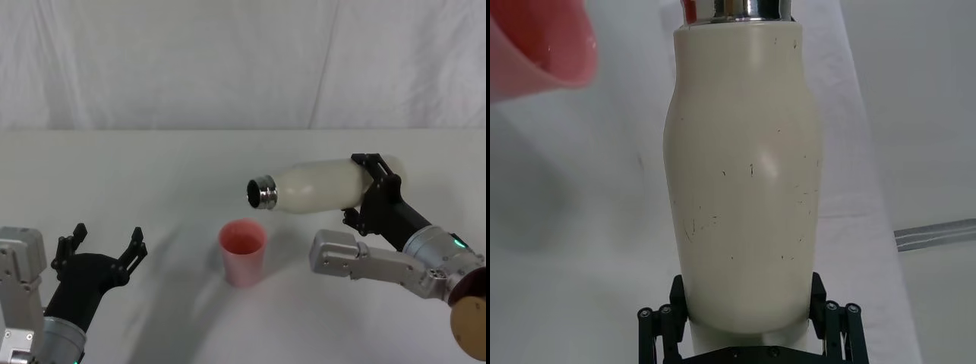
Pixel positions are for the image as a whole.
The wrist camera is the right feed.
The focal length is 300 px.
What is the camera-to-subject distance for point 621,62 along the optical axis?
355 millimetres

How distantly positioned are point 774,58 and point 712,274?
0.087m

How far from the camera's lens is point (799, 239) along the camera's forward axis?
4.90 inches

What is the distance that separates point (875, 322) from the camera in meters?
0.513

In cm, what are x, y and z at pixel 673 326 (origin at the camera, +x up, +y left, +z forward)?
(-6.6, 2.9, 14.0)

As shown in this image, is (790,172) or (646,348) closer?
(790,172)

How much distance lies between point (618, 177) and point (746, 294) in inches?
8.57

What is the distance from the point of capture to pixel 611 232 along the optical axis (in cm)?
26.9

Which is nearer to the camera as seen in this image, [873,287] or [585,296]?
[585,296]

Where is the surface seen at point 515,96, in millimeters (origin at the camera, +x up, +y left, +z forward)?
(42, 102, 138)

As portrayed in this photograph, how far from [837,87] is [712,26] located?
0.478 meters

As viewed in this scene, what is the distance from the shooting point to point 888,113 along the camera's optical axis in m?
0.651

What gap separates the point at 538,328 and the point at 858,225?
0.468m

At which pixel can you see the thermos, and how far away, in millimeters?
[744, 190], 107 millimeters

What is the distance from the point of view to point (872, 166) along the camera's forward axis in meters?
0.510

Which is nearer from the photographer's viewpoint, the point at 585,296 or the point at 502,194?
the point at 502,194

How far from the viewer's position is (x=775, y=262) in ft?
0.402

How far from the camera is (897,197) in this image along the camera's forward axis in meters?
0.677
